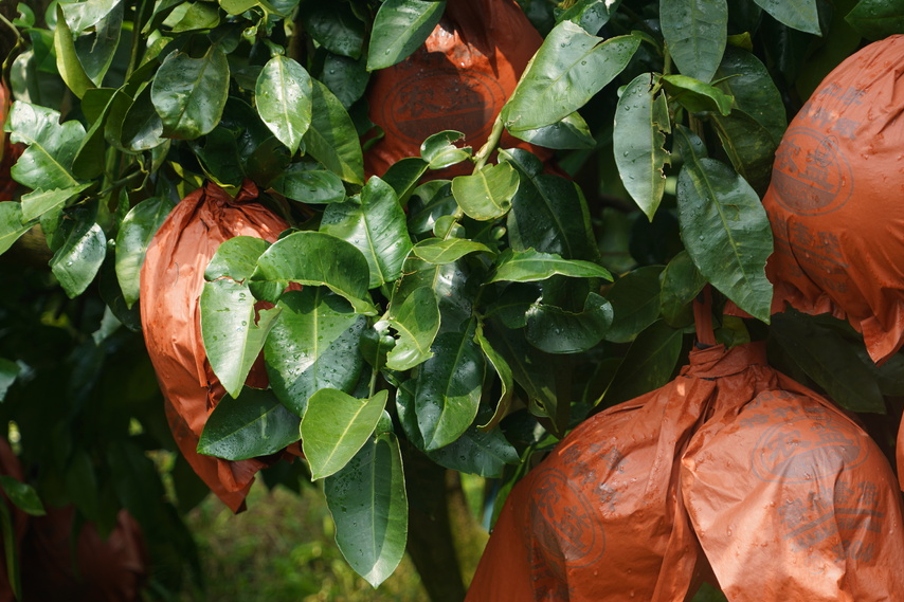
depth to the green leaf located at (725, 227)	114.7 centimeters
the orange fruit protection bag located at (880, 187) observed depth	110.2 centimeters
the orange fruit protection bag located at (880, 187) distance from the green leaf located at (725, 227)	11.3 centimeters
